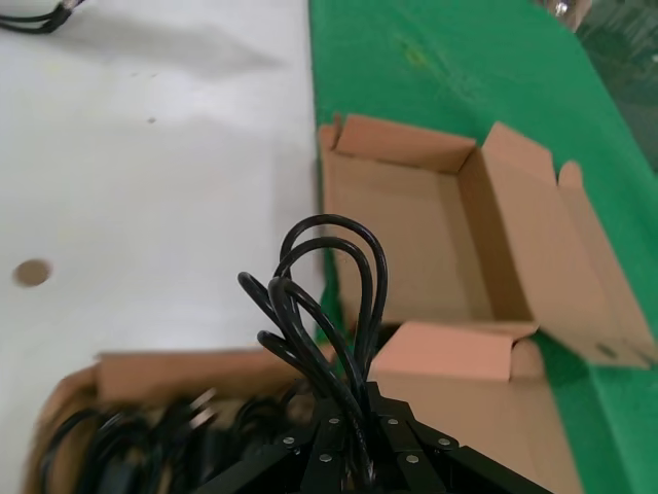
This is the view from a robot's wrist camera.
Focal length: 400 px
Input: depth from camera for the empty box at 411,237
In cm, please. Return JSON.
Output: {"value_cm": 46.8}
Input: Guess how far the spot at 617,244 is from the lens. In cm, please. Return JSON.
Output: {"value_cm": 56.9}
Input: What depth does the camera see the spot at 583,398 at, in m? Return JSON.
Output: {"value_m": 0.409}
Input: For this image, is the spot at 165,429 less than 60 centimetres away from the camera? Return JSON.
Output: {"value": true}
